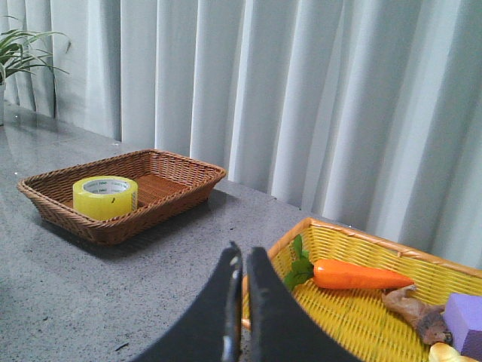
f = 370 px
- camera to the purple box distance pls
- 0.428m
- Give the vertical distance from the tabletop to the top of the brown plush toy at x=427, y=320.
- 0.037m
